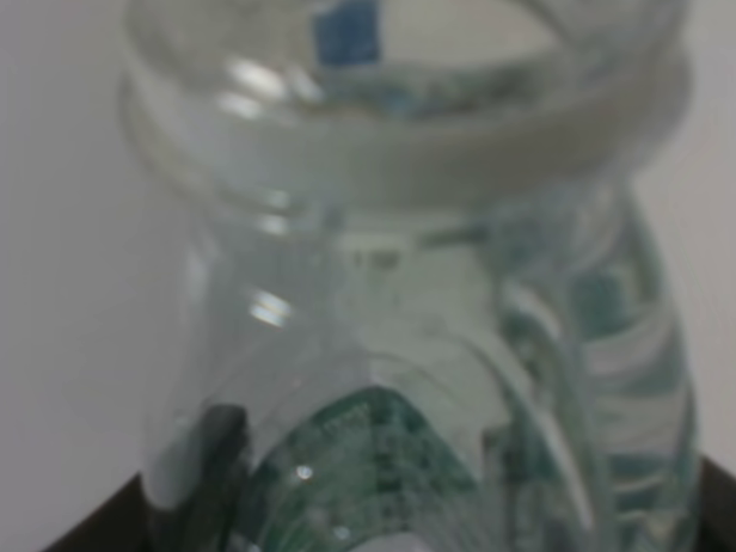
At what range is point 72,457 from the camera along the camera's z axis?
0.783 feet

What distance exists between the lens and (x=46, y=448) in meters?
0.24

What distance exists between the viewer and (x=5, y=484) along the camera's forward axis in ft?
0.79

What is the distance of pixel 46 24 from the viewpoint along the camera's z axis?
227 mm

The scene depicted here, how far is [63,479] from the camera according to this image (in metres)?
0.24
